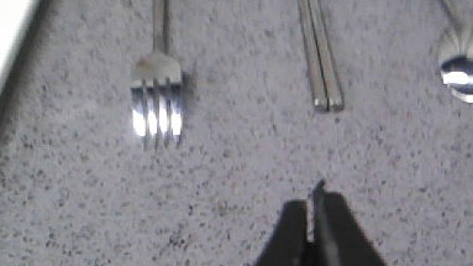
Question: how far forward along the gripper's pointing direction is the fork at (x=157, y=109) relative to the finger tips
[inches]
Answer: 6.6 inches

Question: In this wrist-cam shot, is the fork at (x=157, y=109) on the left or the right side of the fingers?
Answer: Left

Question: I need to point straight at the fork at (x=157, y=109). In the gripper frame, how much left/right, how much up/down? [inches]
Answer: Left by 2.9 inches, down by 1.8 inches

